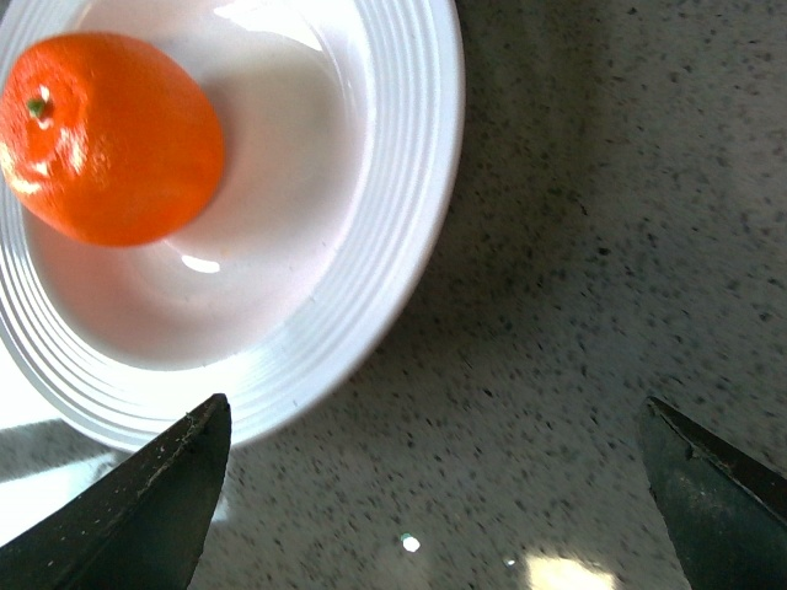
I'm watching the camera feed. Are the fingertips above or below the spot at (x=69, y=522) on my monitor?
above

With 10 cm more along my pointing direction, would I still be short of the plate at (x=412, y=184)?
nope

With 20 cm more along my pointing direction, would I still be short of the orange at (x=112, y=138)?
nope

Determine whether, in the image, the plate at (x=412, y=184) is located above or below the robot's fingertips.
above

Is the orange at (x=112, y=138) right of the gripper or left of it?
left

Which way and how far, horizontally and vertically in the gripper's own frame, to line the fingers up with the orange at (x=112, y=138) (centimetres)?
left by 9.5 cm, then up by 3.8 cm

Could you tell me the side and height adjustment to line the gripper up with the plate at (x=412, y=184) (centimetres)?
left by 0.3 cm, then up by 2.9 cm

